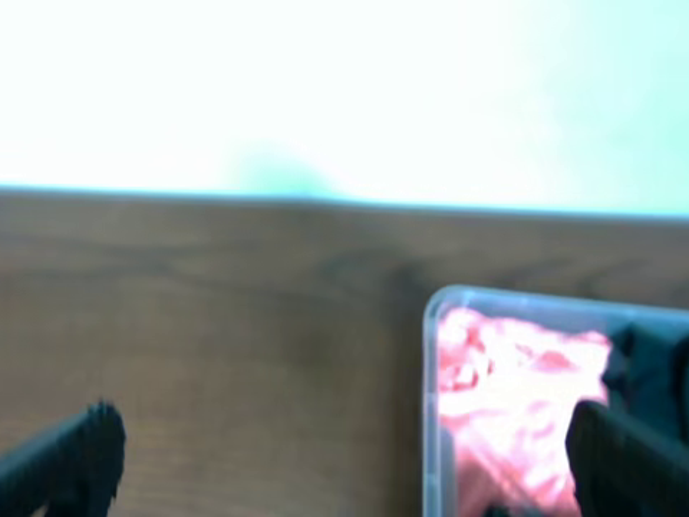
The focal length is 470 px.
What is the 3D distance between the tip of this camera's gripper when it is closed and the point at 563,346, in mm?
316

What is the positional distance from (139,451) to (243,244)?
0.241 meters

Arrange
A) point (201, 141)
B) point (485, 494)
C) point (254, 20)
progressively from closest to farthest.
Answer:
point (485, 494) < point (254, 20) < point (201, 141)

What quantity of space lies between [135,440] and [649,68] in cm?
57.8

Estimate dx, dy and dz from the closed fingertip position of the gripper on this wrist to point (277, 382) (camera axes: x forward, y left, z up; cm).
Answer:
(36.0, 6.3, -8.8)

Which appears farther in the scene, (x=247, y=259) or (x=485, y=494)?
(x=247, y=259)

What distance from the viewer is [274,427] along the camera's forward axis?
43.1 centimetres

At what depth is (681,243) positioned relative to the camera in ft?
1.879

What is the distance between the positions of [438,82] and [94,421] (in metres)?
0.429

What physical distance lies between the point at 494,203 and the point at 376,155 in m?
0.167

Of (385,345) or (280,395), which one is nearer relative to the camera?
(280,395)

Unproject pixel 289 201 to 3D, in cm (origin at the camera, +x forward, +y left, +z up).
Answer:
(58.6, 7.0, 7.1)

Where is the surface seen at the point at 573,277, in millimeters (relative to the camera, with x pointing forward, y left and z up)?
(538, -262, -22)

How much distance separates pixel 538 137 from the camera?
0.493 m

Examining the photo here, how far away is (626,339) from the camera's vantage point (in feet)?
1.190

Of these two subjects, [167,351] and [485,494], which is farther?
[167,351]

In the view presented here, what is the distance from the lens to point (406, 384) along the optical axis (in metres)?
0.460

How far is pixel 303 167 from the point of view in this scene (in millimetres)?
536

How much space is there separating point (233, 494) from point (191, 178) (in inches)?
13.83

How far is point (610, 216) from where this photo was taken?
0.592 metres

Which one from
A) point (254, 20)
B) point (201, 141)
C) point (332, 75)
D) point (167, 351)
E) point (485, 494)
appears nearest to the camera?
point (485, 494)

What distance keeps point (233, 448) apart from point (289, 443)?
0.051 meters

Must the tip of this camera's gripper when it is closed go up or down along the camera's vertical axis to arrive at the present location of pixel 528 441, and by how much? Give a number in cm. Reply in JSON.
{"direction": "down", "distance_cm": 9.7}

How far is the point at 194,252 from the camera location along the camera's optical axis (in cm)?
53.8

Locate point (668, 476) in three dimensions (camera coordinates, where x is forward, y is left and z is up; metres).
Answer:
(0.064, -0.045, -0.030)

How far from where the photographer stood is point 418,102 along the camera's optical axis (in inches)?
18.11

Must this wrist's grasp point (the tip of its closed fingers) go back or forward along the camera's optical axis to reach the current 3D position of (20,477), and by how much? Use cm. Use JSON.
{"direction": "back", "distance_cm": 2.9}
